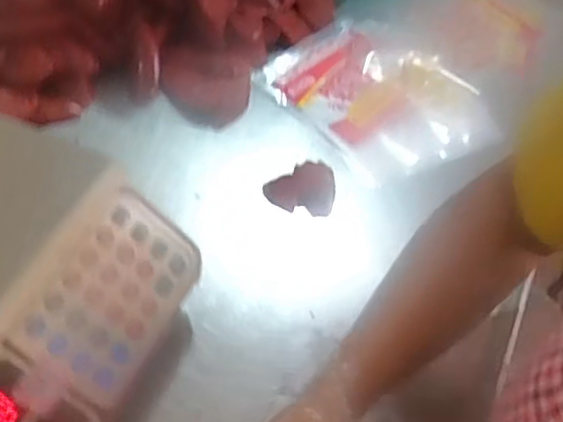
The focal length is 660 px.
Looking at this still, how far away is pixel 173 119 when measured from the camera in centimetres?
64.7

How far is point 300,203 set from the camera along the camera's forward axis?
1.910 ft

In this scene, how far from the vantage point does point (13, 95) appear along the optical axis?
0.608 meters

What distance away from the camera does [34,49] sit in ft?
2.040

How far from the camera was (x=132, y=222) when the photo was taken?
46.2cm

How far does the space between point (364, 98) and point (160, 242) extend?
12.26 inches

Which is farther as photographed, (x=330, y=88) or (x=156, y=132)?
(x=330, y=88)

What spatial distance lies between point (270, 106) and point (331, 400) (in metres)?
0.359

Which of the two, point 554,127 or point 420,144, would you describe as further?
point 420,144

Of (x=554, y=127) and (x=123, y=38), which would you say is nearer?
(x=554, y=127)

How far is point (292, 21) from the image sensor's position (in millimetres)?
737

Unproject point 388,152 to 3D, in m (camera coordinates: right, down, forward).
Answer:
(0.104, -0.057, 0.642)

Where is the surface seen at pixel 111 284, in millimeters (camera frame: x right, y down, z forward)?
(-116, 50, 442)

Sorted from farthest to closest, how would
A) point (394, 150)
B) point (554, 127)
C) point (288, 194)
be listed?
point (394, 150)
point (288, 194)
point (554, 127)

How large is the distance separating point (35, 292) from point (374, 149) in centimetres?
35.6

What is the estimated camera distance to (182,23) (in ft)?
2.200

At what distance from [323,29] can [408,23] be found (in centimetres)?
11.4

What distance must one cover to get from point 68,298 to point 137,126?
0.254 metres

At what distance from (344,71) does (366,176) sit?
14.9 centimetres

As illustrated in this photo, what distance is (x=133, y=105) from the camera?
65.1 cm

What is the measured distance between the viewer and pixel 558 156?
1.373 feet

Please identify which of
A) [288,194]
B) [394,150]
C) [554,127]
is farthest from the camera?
[394,150]

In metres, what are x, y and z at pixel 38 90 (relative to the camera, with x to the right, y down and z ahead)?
(-0.235, -0.117, 0.627)
